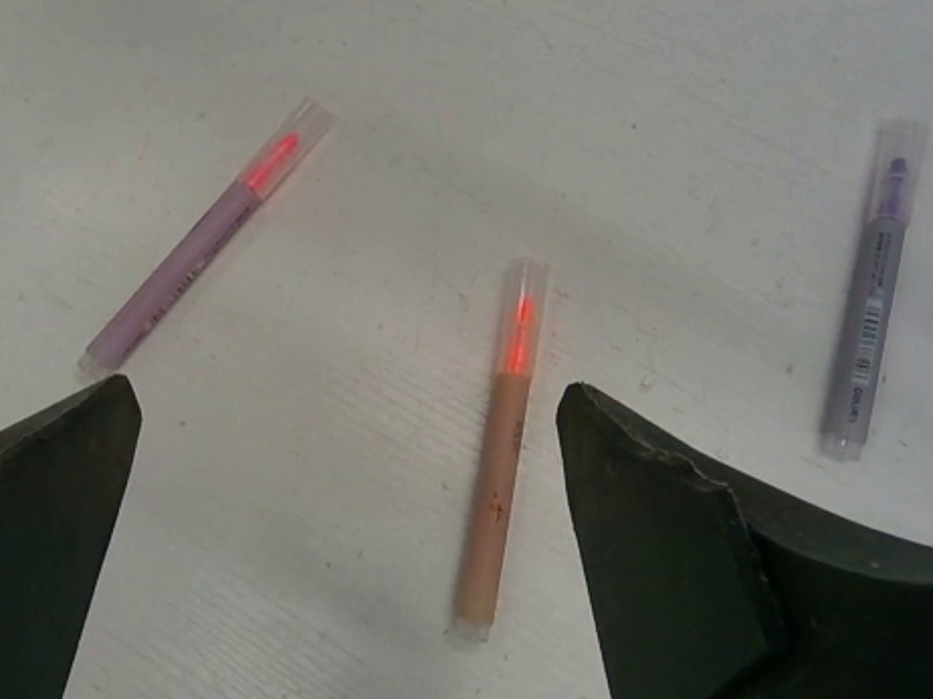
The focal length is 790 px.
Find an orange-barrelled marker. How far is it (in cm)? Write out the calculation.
Pixel: (528, 281)
Edge pixels: (470, 637), (531, 260)
Apparent span = √((531 − 470)² + (637 − 260)²) = 382 px
Real span ≈ 12.1 cm
Depth = focal length × real span ÷ apparent span = 790 × 12.1 ÷ 382 = 25.0 cm
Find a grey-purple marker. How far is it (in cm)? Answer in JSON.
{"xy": [899, 146], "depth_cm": 27.1}
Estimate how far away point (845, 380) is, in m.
0.249
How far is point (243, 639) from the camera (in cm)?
24.1
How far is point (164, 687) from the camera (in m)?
0.238
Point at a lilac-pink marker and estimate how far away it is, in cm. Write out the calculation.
Pixel: (307, 122)
Edge pixels: (88, 372), (322, 107)
Apparent span = √((322 − 88)² + (372 − 107)²) = 354 px
Real span ≈ 12.0 cm
Depth = focal length × real span ÷ apparent span = 790 × 12.0 ÷ 354 = 26.8 cm
